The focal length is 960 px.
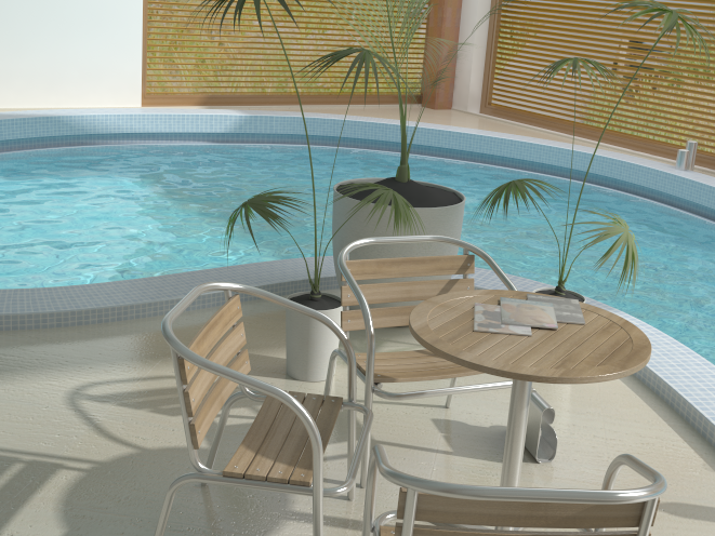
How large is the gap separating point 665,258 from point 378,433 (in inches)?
174

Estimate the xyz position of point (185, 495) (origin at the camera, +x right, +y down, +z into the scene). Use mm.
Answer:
(-552, 733, 3167)

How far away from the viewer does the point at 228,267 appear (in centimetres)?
526

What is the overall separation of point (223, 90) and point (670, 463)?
1593 centimetres

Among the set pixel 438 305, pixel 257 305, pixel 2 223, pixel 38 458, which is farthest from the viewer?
pixel 2 223

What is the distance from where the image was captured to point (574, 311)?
9.62 ft

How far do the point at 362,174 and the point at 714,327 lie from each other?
453 cm

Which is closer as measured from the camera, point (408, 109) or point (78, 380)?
point (78, 380)

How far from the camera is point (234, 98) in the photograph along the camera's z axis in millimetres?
11733

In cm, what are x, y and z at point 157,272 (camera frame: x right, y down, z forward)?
(-126, 3, 616)

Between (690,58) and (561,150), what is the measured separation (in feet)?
6.02

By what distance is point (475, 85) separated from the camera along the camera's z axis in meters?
12.8

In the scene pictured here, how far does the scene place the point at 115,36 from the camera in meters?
10.5

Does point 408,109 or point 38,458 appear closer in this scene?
point 38,458

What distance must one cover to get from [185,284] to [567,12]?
831cm

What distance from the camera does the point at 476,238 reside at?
754 centimetres

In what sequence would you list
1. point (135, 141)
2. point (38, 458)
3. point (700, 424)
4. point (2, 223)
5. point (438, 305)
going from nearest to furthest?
point (438, 305) → point (38, 458) → point (700, 424) → point (2, 223) → point (135, 141)

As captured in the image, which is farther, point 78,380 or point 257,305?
point 257,305

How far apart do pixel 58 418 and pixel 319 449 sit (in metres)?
1.51

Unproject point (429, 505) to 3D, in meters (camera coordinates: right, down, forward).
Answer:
(0.15, 0.48, 1.96)

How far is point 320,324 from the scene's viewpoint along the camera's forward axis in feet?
13.1

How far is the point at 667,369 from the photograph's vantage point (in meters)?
4.26

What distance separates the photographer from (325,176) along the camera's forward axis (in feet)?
30.8
